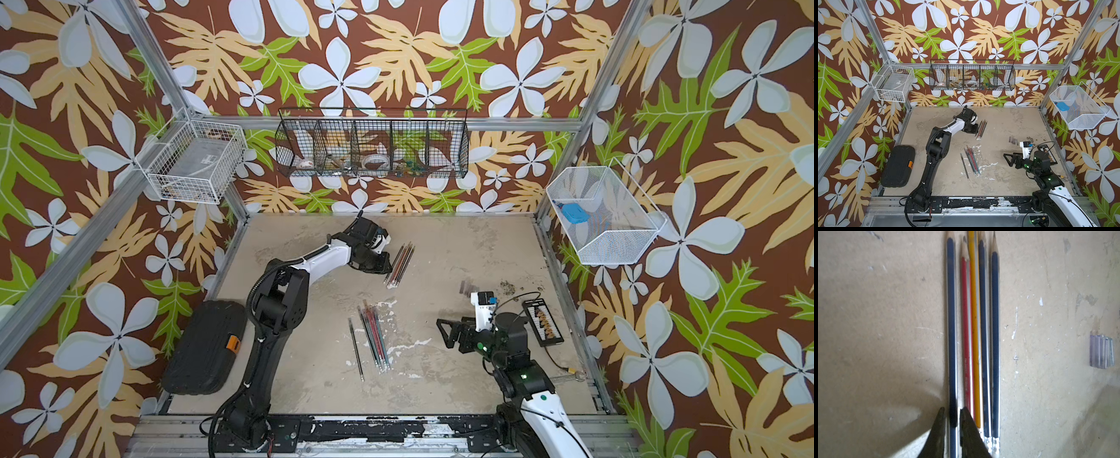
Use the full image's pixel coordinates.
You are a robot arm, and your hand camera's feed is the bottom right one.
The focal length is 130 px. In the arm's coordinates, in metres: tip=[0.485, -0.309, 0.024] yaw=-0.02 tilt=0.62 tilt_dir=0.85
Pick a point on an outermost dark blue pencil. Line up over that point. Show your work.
Outermost dark blue pencil: pixel (951, 329)
Going straight down, the gripper lands at: (951, 413)
Error right in the image ~ 0.000 m
Error up in the image ~ 0.060 m
Image right, in the arm's axes = (cos(yaw), sin(yaw)) = (cos(-0.02), sin(-0.02)) = (1.000, -0.020)
Image up, in the arm's axes = (-sin(yaw), cos(yaw)) = (0.020, 1.000)
Move = error right * image right + error up * image up = 0.000 * (1.000, -0.020) + 0.060 * (0.020, 1.000) = (0.001, 0.060) m
New position = tip + move = (0.485, -0.309) + (0.001, 0.060) = (0.486, -0.249) m
Length of the move = sqrt(0.001**2 + 0.060**2) = 0.060 m
Lined up to begin with (within 0.02 m)? 0.060 >= 0.02, so no
